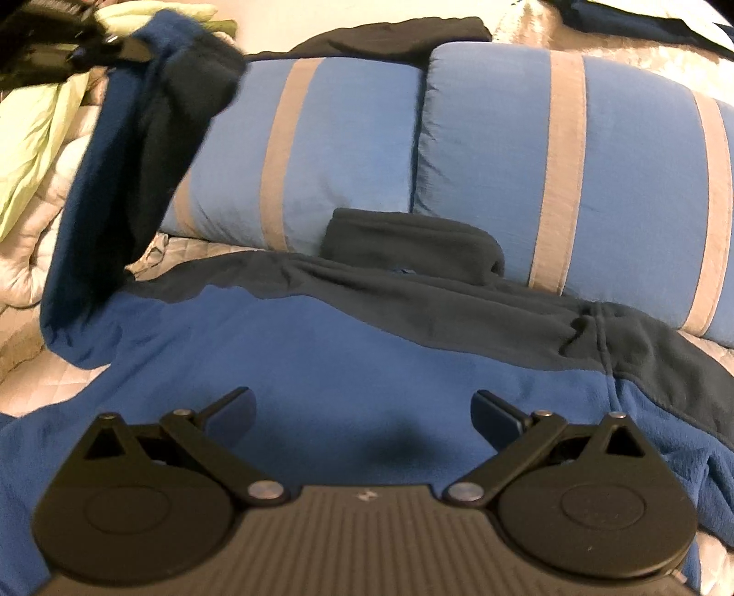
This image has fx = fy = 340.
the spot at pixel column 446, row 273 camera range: 35cm
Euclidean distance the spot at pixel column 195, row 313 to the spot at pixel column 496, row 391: 28cm
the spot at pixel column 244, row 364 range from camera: 26cm
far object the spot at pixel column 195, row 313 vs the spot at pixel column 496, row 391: The spot at pixel column 195, row 313
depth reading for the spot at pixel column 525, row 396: 23cm
